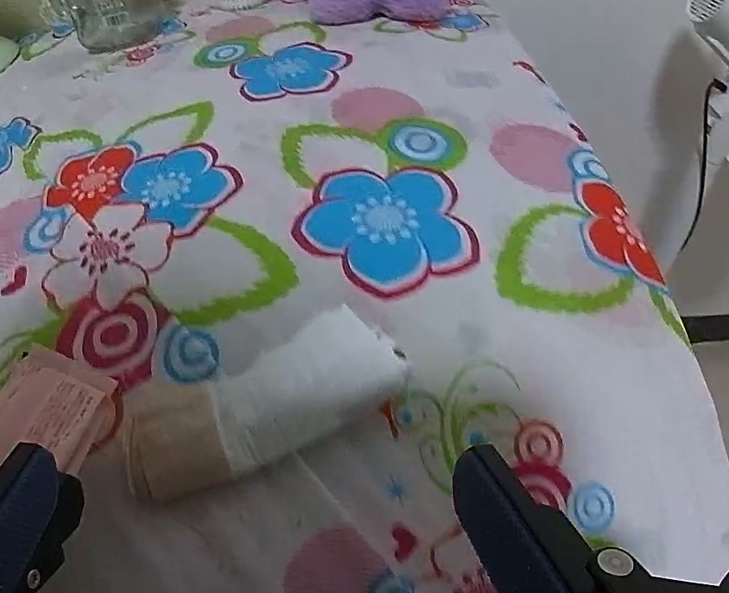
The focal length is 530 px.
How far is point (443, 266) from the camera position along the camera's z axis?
0.22m

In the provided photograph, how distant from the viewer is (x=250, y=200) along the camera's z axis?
248 mm

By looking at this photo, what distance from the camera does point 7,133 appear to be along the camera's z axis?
0.32 metres

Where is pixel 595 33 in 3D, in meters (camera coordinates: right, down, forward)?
(0.300, -0.315, 0.555)

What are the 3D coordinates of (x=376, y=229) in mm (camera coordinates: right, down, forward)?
(5, -29, 232)

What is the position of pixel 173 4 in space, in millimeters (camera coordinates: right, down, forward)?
(-189, -315, 480)

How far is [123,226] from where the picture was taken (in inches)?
9.40

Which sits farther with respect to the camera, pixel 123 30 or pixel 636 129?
pixel 636 129

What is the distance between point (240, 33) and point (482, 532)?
0.42 meters

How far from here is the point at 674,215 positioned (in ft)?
1.99

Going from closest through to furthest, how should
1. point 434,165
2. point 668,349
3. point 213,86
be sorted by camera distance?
point 668,349
point 434,165
point 213,86

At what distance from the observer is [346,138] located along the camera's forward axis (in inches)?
11.09

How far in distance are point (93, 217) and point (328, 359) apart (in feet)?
0.53

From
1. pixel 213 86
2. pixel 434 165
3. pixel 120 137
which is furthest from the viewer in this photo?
pixel 213 86

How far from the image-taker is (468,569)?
0.458 feet

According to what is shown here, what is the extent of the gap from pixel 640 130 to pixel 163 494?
0.75 metres

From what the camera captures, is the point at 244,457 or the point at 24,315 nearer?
the point at 244,457

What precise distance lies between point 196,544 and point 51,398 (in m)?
0.06

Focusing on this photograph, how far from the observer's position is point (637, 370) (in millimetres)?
184

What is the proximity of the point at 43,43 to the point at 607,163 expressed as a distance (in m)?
0.74

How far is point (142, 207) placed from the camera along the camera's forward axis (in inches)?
9.78

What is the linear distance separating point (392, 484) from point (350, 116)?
0.21 metres
